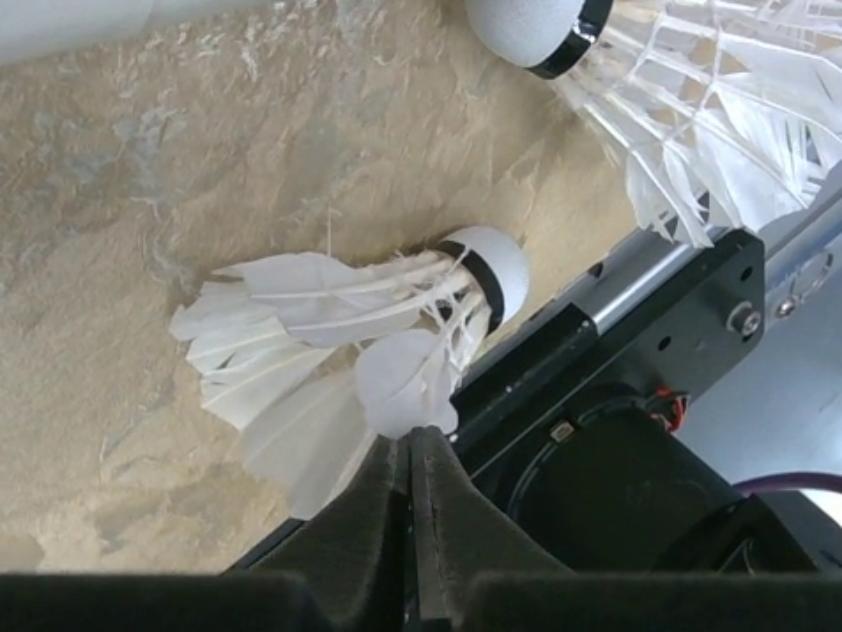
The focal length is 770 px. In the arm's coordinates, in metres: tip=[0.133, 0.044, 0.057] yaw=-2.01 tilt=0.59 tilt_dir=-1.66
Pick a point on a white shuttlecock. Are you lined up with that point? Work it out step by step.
White shuttlecock: at (704, 68)
Where the gripper would land: (378, 403)
Offset right in the picture ~ 0.080 m
Offset up in the picture ~ 0.053 m
Picture right, in the arm's axes = (cos(yaw), sin(yaw)) = (cos(-2.01), sin(-2.01)) = (-0.425, -0.905)
Picture up, in the arm's axes = (-sin(yaw), cos(yaw)) = (0.905, -0.425)
Move = offset right * picture right + offset up * picture up = 0.080 * (-0.425, -0.905) + 0.053 * (0.905, -0.425) = (0.014, -0.095) m
Target = tip + move = (0.133, 0.044) + (0.014, -0.095) = (0.147, -0.051) m
Length of the move = sqrt(0.014**2 + (-0.095)**2) = 0.096 m
Lined up (within 0.02 m)? 0.096 >= 0.02, so no
